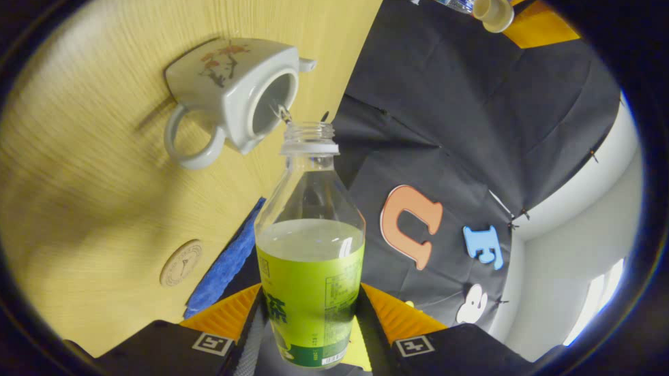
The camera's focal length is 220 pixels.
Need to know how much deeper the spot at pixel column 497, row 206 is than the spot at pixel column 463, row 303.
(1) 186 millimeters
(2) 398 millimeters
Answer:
2
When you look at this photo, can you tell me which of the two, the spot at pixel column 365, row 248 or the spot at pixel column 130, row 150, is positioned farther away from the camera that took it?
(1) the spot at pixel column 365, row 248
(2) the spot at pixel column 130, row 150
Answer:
1
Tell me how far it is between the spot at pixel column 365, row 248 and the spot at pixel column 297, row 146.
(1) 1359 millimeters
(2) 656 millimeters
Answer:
2
